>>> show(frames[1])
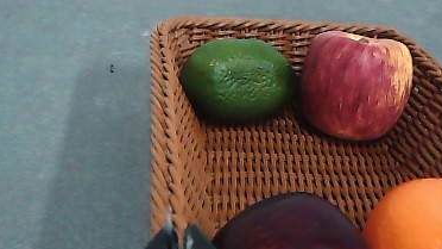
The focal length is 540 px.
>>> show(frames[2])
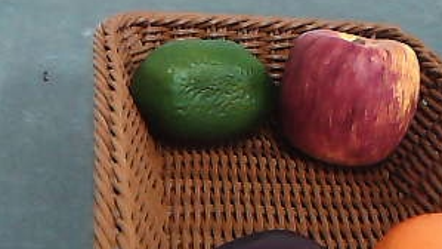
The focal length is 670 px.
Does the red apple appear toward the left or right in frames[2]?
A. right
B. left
A. right
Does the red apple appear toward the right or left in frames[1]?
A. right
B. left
A. right
